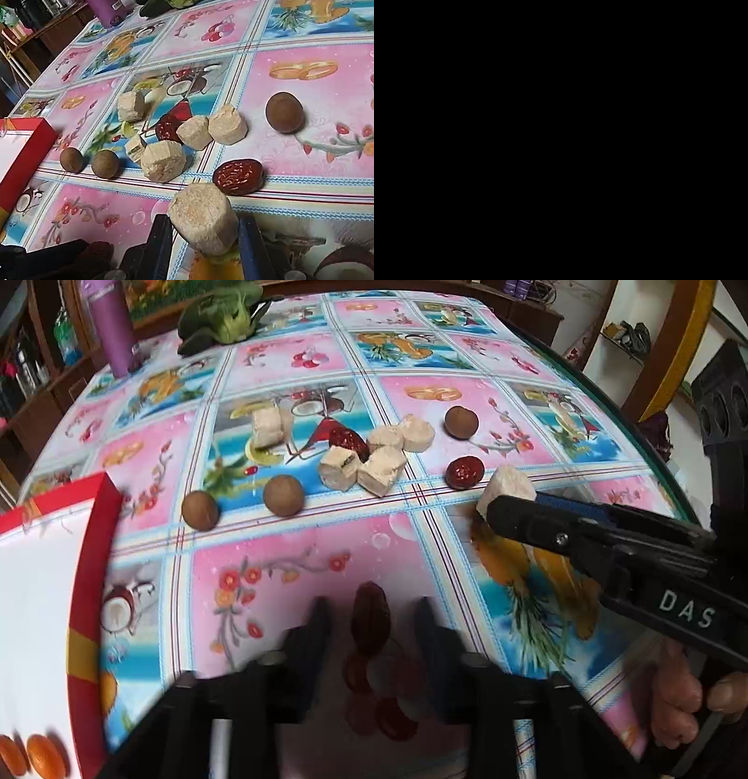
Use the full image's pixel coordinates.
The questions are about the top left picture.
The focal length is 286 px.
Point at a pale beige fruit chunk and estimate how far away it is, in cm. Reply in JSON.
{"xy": [201, 216], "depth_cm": 11.1}
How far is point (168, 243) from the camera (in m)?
0.11
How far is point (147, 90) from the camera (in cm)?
27.4
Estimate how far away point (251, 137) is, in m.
0.18
